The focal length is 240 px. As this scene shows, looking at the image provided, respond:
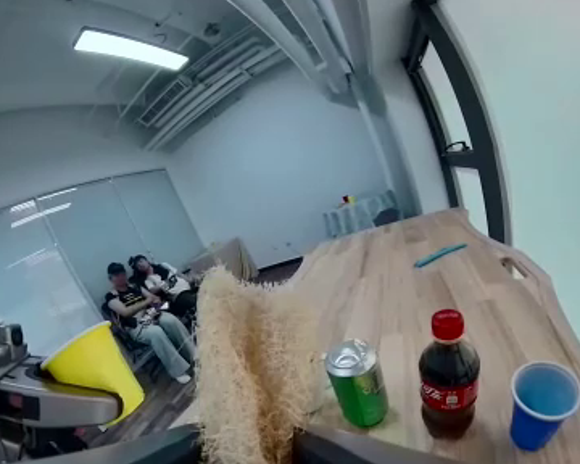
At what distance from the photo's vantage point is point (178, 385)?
65.48 inches

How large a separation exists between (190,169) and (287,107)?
176.4cm

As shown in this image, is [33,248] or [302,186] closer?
[33,248]

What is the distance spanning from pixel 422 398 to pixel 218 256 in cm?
334.1

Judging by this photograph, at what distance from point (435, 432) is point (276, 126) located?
360.2 cm

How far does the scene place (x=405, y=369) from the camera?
1.089ft

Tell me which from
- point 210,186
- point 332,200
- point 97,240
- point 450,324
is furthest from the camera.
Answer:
point 210,186

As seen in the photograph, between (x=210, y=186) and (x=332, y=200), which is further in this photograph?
(x=210, y=186)

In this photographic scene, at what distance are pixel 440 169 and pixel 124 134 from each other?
12.881 ft

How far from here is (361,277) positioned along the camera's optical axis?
0.732 metres

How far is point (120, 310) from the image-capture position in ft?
6.251

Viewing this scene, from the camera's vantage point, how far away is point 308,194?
3445 mm

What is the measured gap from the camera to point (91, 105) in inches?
107.93

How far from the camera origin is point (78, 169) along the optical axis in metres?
2.428

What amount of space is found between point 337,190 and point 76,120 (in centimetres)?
354.1

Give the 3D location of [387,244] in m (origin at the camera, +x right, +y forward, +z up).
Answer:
(0.376, 0.944, -0.036)

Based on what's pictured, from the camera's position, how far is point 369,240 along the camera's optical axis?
1067 mm

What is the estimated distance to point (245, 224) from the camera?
3.824 meters

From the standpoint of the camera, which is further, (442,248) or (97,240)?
(97,240)

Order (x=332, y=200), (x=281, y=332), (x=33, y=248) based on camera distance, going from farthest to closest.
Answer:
(x=332, y=200) → (x=33, y=248) → (x=281, y=332)

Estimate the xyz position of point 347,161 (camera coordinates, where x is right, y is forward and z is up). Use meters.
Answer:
(0.723, 3.199, 0.897)

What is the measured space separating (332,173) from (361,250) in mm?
2465

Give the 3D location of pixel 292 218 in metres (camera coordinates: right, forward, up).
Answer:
(0.037, 3.604, 0.199)
